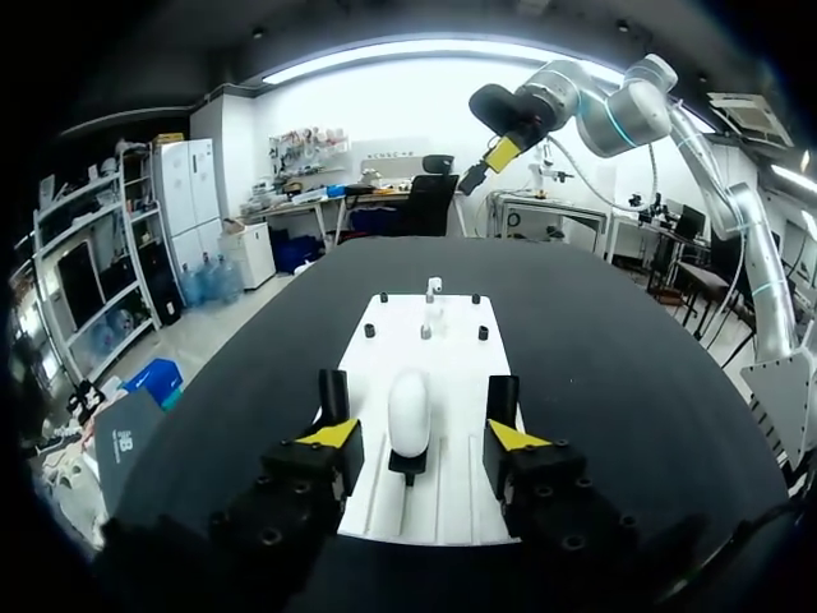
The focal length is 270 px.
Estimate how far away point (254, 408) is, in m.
0.20
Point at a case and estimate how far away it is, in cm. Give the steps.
Pixel: (409, 411)
Edge pixels: (388, 413), (429, 413)
Size in the image = 429 − 388 = 41 px
Physical size ≈ 2.2 cm
Depth = focal length × physical size / size in the image = 270 × 2.2 / 41 = 14.5 cm
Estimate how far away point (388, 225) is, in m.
2.27
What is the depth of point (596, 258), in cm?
58.5
